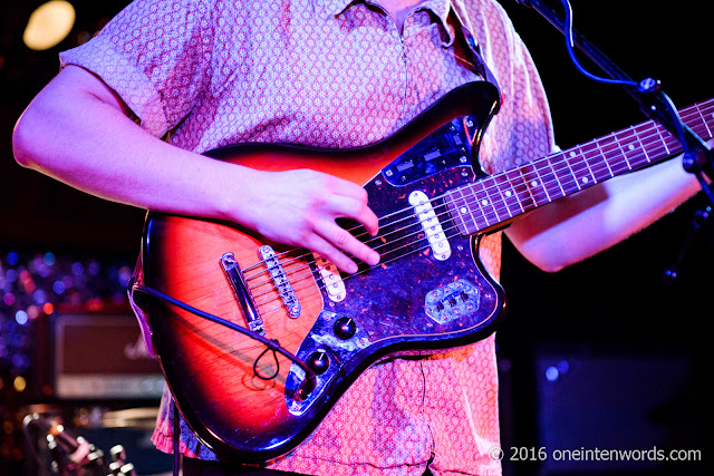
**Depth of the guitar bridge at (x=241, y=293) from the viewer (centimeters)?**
107.2 centimeters or so.

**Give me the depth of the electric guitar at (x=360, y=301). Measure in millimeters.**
Estimated at 1106 millimeters.

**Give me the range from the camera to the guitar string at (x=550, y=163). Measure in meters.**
1.194 meters from the camera.

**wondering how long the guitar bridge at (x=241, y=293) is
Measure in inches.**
Roughly 3.6 inches.

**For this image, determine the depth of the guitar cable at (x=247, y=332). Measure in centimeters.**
Its depth is about 105.1 centimeters.

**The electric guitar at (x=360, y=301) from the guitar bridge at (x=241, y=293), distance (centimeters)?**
Around 12.8 centimeters, point to point.

